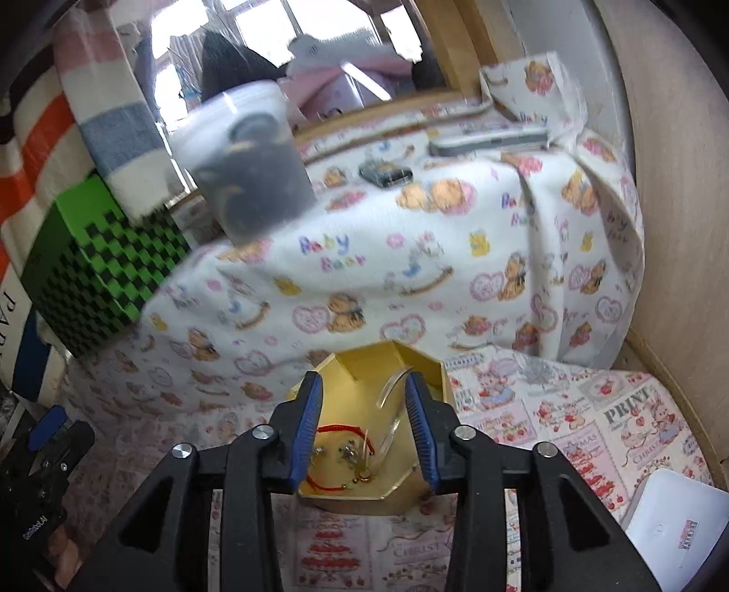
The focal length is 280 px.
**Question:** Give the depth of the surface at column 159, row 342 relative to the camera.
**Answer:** 21.3 cm

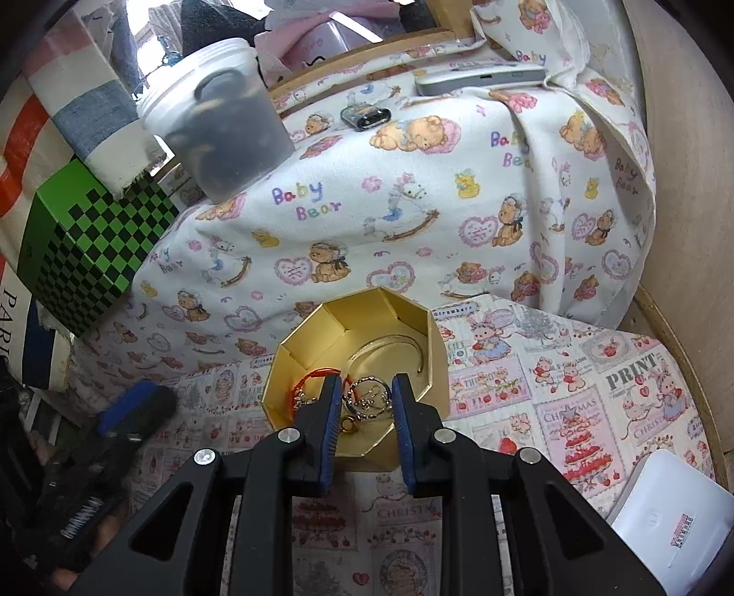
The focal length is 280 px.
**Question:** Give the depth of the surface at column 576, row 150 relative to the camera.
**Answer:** 12.0 cm

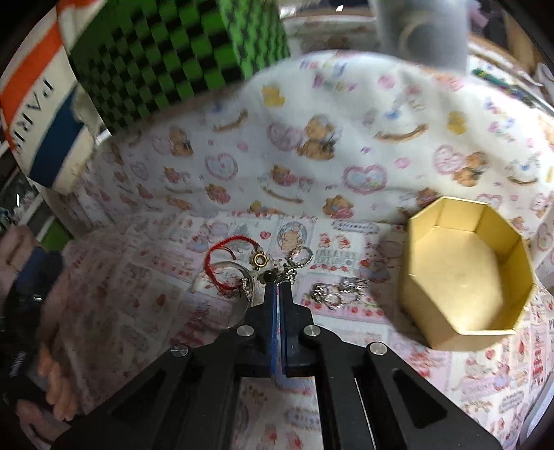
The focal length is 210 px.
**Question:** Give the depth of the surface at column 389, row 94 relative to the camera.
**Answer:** 10.2 cm

